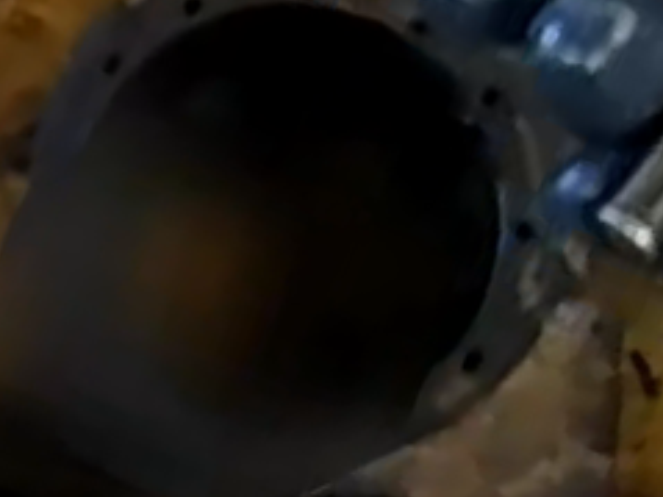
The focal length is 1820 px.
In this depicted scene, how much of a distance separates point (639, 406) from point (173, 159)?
9.32 inches

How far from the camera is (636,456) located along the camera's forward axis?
0.82 meters

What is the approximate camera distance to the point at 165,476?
2.635ft

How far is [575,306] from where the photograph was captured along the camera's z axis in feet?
2.35

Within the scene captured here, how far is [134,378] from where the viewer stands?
2.650 ft

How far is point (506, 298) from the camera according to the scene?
2.368 ft

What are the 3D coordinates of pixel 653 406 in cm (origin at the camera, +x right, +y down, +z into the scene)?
(14.6, 7.1, 81.9)

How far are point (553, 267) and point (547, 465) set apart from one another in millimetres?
77

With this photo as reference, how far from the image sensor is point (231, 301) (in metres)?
0.80

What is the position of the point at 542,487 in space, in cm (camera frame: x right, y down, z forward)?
(8.2, 9.3, 70.5)

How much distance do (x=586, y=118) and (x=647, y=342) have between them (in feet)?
1.84

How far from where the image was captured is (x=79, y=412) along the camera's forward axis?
80.7cm

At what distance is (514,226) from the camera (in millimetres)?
730

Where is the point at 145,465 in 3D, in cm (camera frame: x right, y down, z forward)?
(-8.2, 9.5, 80.4)

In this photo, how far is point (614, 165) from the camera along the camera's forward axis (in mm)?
274

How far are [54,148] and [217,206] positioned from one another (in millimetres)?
87
